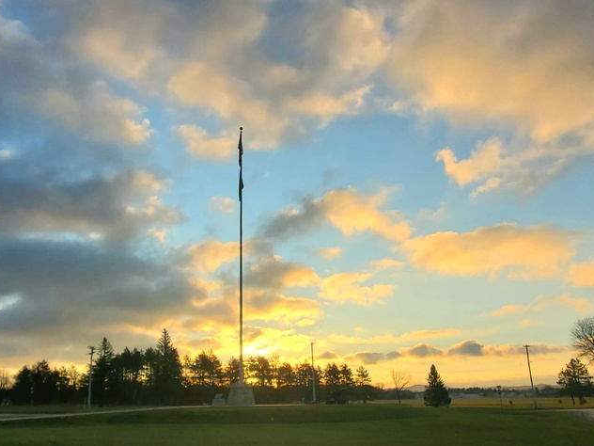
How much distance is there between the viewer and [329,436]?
28.1 metres

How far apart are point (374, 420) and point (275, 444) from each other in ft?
55.9

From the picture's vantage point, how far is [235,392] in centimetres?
4902

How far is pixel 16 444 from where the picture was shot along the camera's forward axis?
2253 centimetres

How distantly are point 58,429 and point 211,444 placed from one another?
13448mm

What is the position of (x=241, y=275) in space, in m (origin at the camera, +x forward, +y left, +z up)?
(52.63, 5.39, -4.99)

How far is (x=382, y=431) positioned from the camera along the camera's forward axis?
30.8m

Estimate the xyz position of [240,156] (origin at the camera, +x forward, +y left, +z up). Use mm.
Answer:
(55146, 5739, 6635)

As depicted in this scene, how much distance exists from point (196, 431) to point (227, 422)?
6.12 metres

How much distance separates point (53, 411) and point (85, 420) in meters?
23.2

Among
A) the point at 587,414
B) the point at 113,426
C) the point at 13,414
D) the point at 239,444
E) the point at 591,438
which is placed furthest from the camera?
the point at 587,414

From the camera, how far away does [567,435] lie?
101ft

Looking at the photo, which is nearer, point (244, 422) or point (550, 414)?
point (244, 422)

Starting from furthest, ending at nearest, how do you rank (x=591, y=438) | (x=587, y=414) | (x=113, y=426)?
1. (x=587, y=414)
2. (x=113, y=426)
3. (x=591, y=438)

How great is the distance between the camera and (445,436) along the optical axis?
28910 millimetres

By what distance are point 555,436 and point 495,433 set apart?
3.03 meters

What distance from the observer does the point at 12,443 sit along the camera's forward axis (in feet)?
74.6

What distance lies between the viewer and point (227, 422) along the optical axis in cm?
3614

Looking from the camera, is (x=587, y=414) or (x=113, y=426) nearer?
(x=113, y=426)

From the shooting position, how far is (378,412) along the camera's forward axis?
43.0m

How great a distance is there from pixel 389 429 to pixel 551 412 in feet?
121

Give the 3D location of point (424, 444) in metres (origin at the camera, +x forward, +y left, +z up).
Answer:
(24.68, -5.62, -9.81)

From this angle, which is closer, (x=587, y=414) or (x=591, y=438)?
(x=591, y=438)
